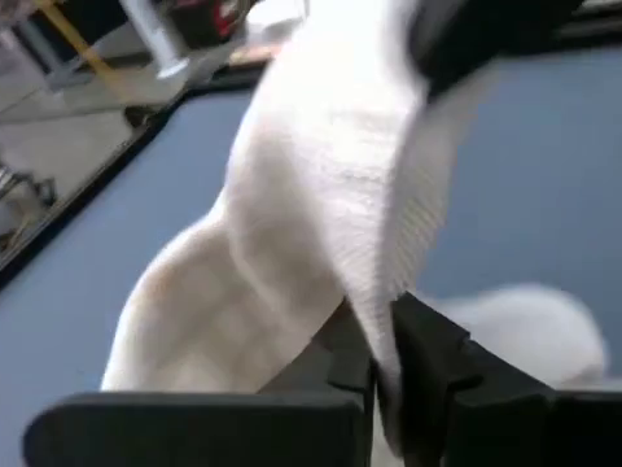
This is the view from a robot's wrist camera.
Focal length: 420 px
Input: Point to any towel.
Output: (375, 278)
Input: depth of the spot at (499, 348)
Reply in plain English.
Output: Measured from the camera, the spot at (499, 348) is 234 mm away.
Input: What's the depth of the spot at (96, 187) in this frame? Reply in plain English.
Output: The spot at (96, 187) has a depth from the camera of 567 mm.
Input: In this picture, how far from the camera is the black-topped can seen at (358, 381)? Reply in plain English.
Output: I'd need a view that shows the black-topped can, and this one doesn't.
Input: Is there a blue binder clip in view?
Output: No
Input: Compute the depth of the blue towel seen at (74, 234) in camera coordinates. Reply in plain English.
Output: I'd need a view that shows the blue towel, and this one doesn't.
